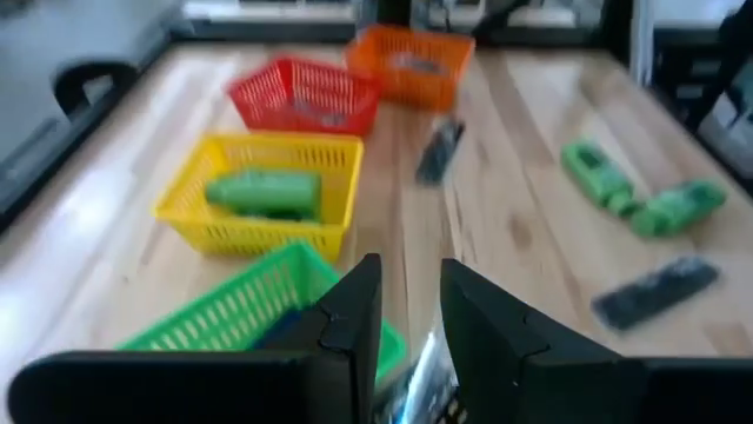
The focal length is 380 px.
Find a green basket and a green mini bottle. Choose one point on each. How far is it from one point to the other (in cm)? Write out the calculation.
Green basket: at (224, 322), depth ~ 28.9 cm
Green mini bottle: at (686, 204), depth ~ 39.8 cm
Offset across the image ~ 45.3 cm
Depth offset = 39.8 - 28.9 = 10.9 cm
Distance = sqrt(offset across the image**2 + depth offset**2) = sqrt(45.3**2 + 10.9**2) = 46.6 cm
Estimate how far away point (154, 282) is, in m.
0.362
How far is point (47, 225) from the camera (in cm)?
41.7
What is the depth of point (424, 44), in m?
0.628
